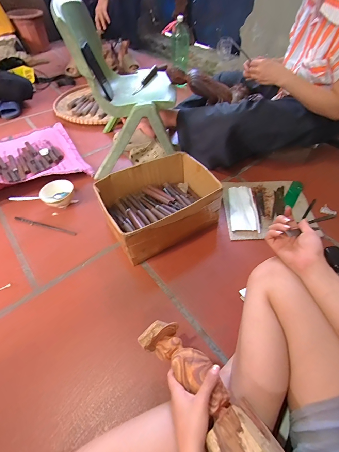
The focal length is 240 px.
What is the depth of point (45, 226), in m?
0.788
